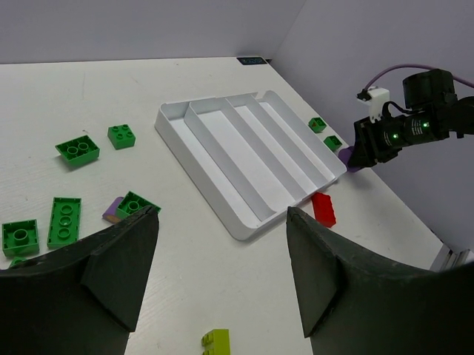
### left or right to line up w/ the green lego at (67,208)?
Left.

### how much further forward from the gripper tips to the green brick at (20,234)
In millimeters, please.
72 mm.

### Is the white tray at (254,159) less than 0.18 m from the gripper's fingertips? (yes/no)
No.

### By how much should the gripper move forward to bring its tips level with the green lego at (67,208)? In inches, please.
4.7 in.

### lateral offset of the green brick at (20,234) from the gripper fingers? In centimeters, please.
Left: 23.0 cm.

